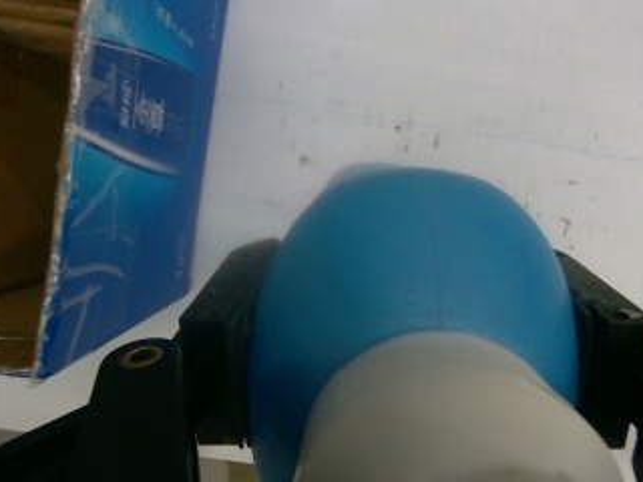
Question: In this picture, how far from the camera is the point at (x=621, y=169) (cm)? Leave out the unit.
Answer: 32.9

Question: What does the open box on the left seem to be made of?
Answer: It seems to be made of cardboard.

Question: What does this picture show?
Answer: It shows a blue and white bottle-like object between my black gripper jaws, above a white surface with an open blue box to the left.

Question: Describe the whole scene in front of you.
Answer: My black gripper jaws are on either side of a rounded blue object with a white top, which looks like a plastic bottle. On the left is an open box with a printed blue side and a brown interior. Both are over a white surface with some small dark marks on it.

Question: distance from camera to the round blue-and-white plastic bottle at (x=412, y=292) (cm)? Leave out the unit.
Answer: 7.1

